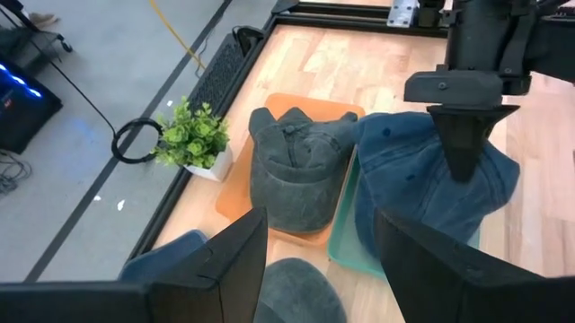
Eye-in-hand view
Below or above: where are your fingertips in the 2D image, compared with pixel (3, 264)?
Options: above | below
above
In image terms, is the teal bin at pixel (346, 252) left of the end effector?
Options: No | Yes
No
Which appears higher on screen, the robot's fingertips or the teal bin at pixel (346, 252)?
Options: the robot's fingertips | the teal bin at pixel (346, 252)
the robot's fingertips
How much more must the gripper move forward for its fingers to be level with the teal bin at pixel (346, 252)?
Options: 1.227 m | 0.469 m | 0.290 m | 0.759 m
0.290 m
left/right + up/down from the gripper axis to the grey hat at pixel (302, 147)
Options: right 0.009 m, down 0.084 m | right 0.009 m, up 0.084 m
right 0.009 m, down 0.084 m
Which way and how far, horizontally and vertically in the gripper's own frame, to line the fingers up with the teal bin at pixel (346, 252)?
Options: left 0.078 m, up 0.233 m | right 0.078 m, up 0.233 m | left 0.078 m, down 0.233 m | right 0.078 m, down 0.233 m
right 0.078 m, down 0.233 m
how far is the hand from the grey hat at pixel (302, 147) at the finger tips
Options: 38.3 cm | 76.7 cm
38.3 cm
